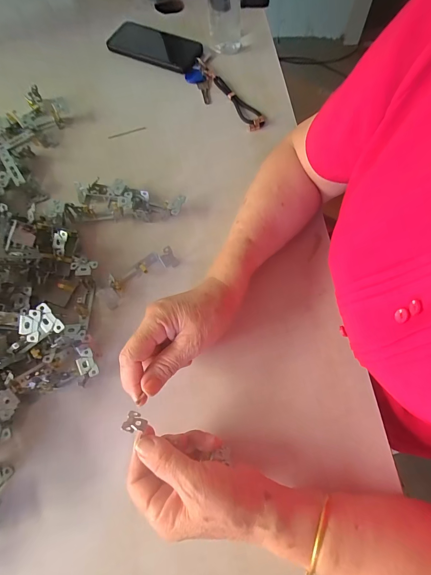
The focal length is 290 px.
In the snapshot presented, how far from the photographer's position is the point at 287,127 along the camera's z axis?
20.13 inches

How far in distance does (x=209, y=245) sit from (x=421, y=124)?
0.278 metres

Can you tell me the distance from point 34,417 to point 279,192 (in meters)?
0.381

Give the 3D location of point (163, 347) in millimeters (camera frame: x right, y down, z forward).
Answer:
(-48, 62, 297)

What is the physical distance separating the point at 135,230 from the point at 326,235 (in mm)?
274

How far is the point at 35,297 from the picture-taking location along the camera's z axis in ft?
1.306

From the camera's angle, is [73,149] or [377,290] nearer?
[377,290]

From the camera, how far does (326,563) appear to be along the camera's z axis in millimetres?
219

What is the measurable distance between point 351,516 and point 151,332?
0.246m

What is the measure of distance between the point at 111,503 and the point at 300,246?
14.89 inches

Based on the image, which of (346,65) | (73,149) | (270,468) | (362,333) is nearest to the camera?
(362,333)

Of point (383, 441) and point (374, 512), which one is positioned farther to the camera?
point (383, 441)

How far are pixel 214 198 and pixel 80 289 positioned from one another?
22.8 centimetres

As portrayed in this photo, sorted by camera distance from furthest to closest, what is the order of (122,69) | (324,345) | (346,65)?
(346,65) > (122,69) > (324,345)

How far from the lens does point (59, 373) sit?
358mm

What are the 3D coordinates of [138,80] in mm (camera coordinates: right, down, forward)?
(-131, -371, 574)

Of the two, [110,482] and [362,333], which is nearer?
[362,333]

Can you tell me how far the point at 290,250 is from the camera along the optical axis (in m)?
0.404

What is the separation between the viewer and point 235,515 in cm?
22.3

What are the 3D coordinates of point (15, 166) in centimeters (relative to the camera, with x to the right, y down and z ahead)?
(-27.7, -16.8, 46.5)

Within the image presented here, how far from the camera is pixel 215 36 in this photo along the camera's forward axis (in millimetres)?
583

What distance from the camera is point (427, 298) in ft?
0.679

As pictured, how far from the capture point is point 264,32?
24.56 inches
